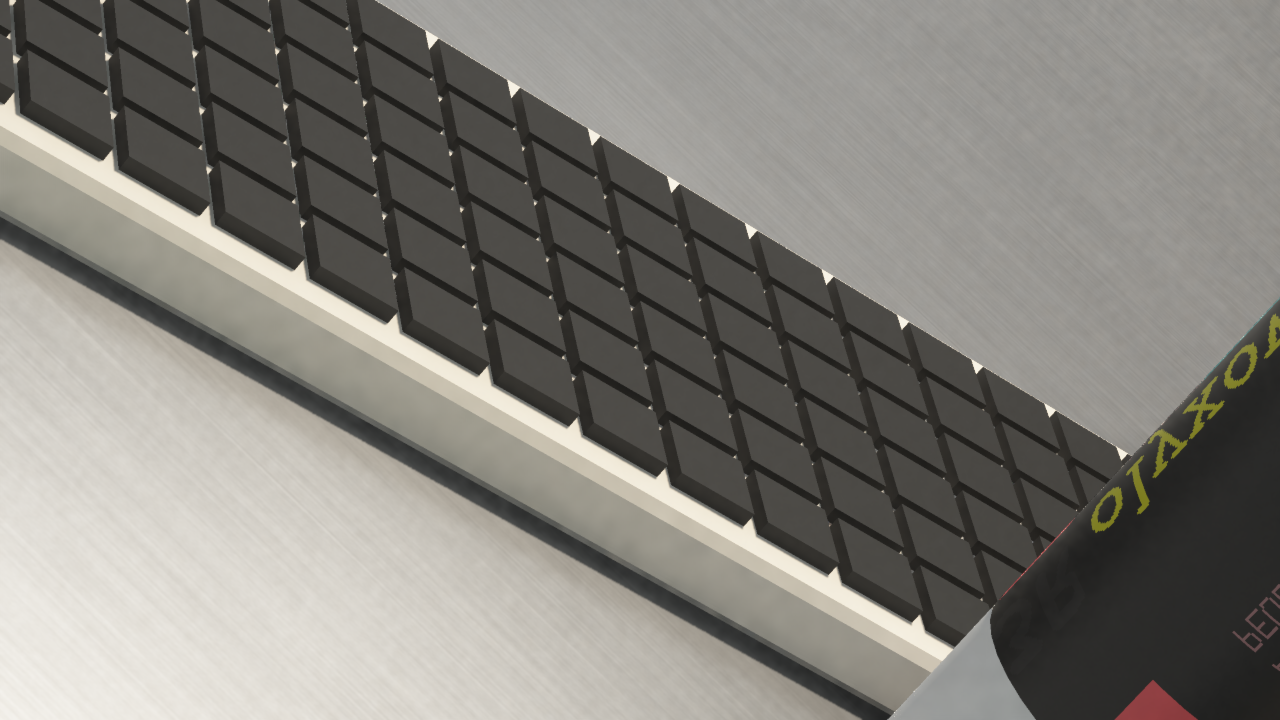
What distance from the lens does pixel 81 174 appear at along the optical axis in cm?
83.7

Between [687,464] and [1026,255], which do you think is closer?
[687,464]

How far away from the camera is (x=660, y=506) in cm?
88.8

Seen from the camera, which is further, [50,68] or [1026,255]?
[1026,255]

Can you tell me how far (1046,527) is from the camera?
38.77 inches

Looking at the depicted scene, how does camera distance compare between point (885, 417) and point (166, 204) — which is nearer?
point (166, 204)

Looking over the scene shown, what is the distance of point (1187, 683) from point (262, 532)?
150mm

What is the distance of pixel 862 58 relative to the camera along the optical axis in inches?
46.19

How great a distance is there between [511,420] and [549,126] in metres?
0.11

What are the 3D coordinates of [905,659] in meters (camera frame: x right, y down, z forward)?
(0.046, 0.052, 0.911)

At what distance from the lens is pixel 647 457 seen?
89.2 cm

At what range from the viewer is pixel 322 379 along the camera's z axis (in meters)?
0.86

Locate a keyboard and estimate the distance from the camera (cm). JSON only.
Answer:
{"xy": [541, 317], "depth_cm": 90.5}

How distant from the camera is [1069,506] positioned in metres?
1.00

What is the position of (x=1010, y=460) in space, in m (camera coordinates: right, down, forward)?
(0.070, 0.019, 1.001)

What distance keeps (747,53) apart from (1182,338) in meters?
0.12

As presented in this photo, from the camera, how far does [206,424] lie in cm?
83.3

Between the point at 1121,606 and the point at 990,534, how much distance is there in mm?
120
